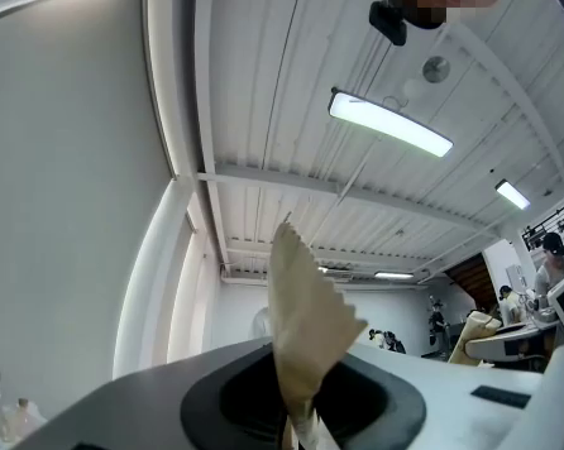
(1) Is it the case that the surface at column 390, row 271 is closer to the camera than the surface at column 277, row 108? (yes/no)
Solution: no
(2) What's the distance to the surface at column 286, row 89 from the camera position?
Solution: 145 centimeters
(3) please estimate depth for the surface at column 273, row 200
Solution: 268 centimeters
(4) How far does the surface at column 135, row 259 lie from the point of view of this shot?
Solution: 133 centimeters
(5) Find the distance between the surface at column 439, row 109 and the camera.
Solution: 135 centimeters
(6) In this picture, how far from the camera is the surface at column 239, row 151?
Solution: 201 centimeters
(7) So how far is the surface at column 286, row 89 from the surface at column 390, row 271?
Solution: 467 centimeters
